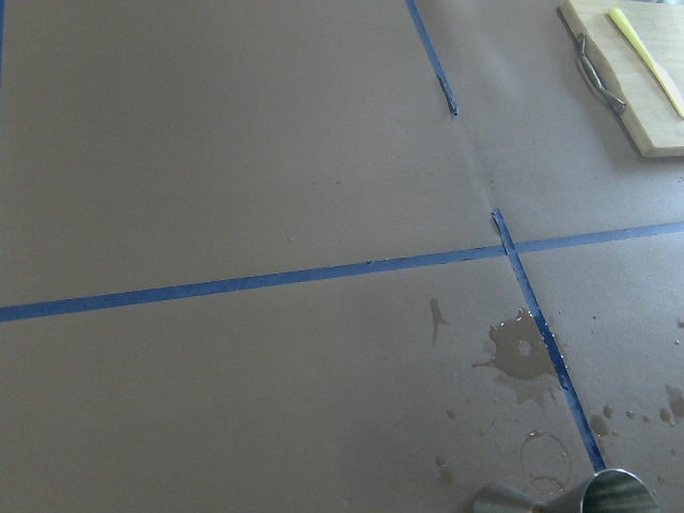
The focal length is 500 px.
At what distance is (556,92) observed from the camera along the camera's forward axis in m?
0.555

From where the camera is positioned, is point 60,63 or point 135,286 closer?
point 135,286

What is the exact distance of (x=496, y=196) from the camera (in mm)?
466

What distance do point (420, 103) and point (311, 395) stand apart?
30.8cm

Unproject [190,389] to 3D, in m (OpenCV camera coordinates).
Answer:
(-0.100, 0.086, 0.327)

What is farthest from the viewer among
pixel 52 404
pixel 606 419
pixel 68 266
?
pixel 606 419

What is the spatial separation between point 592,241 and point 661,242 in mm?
83

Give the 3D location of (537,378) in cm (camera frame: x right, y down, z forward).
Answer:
(15.4, 9.5, 39.3)

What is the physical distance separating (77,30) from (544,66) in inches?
19.02

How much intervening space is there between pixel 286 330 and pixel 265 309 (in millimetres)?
22

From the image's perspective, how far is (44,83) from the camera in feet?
1.308

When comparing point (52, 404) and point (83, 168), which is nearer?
point (52, 404)

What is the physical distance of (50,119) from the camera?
387 millimetres

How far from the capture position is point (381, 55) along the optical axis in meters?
0.510

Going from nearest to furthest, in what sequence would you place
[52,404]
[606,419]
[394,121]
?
[52,404] → [606,419] → [394,121]

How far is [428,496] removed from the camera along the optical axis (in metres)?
0.334

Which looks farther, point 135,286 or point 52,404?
point 135,286

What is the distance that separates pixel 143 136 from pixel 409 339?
0.266 metres

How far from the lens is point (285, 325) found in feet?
1.185

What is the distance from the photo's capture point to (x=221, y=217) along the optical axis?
38.7 centimetres

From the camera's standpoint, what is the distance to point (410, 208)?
0.435 meters

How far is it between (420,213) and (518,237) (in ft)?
0.312

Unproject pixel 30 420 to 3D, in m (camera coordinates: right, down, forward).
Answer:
(-0.187, 0.097, 0.297)
